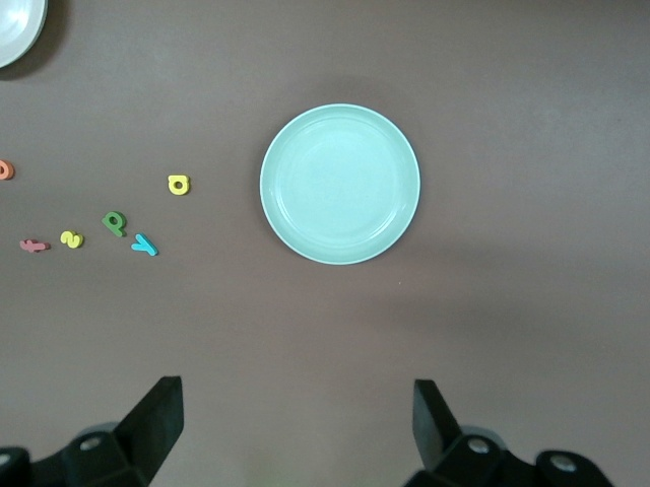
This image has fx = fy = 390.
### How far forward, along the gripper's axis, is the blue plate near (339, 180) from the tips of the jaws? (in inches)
Roughly 13.9 inches

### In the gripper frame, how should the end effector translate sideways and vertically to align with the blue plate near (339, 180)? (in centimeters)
3.0 centimeters right and 10.3 centimeters up

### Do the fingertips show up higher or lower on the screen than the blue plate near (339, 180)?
Lower

